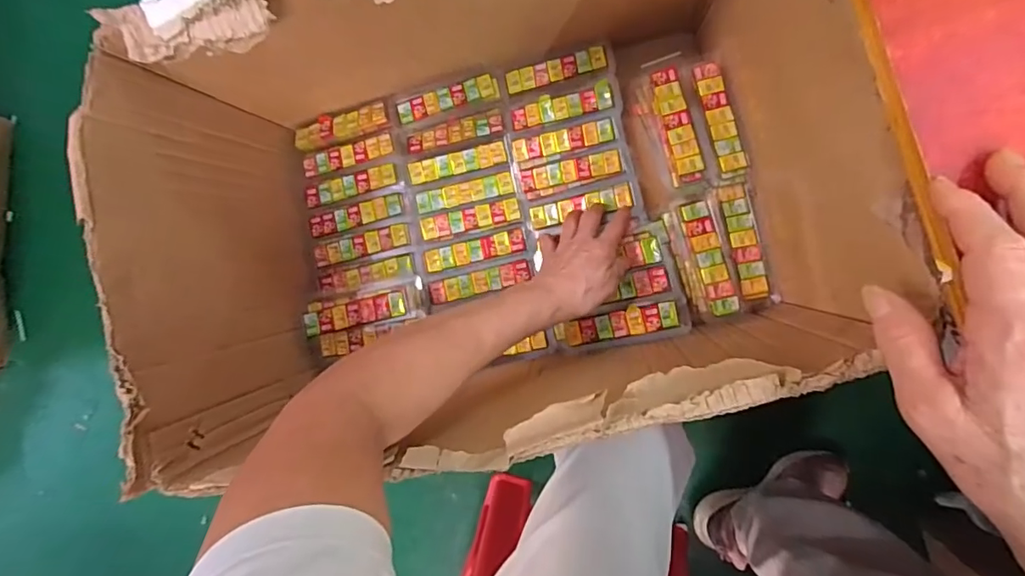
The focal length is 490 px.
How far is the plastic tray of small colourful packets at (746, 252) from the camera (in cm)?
52.8
